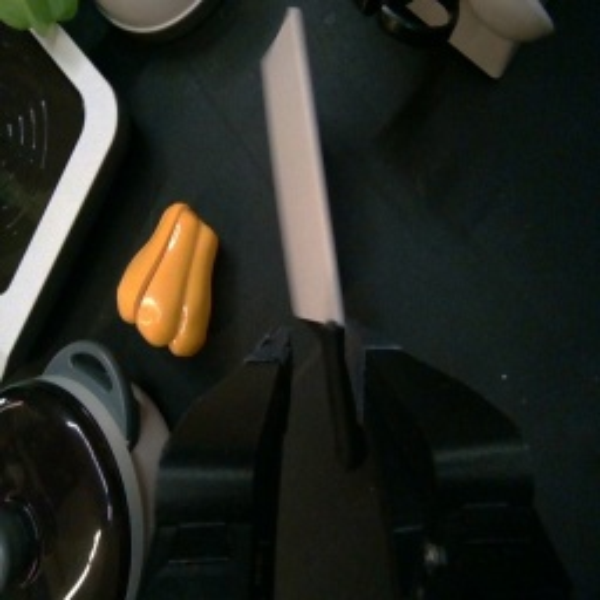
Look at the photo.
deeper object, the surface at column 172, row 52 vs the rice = Not in the image
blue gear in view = 0
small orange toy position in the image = column 169, row 277
